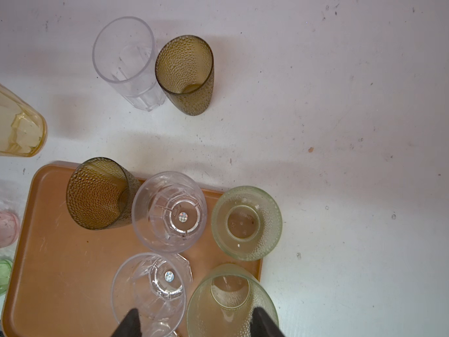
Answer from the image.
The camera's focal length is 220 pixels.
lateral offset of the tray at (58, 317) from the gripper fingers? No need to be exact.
left 205 millimetres

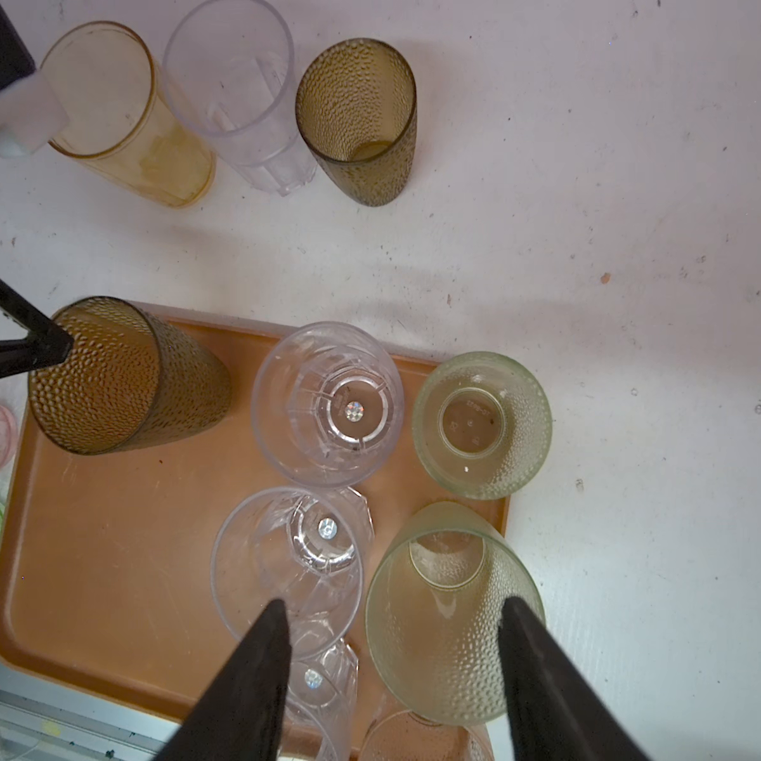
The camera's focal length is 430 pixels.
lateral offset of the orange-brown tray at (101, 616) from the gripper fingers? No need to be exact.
left 218 millimetres

